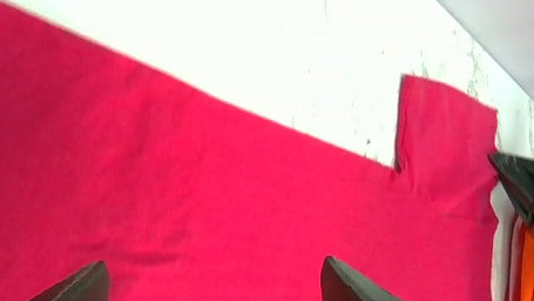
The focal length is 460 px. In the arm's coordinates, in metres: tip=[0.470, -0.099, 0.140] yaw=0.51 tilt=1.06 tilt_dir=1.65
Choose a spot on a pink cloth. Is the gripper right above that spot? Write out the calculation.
Pink cloth: at (12, 154)
Spot straight below the gripper: (81, 258)
Offset right in the picture ≈ -0.037 m
Offset up in the picture ≈ 0.053 m
Picture right, in the arm's axes = (cos(yaw), sin(yaw)) = (cos(0.51), sin(0.51)) = (0.873, 0.488)
Picture up, in the arm's axes = (-sin(yaw), cos(yaw)) = (-0.488, 0.873)
Move = offset right × picture right + offset up × picture up = -0.037 × (0.873, 0.488) + 0.053 × (-0.488, 0.873) = (-0.058, 0.028) m
Goal = tip + move = (0.470, -0.099) + (-0.058, 0.028) = (0.412, -0.071) m
Length of the move = √((-0.058)² + 0.028²) = 0.064 m
Lined up (within 0.02 m)? 0.064 ≥ 0.02, so no
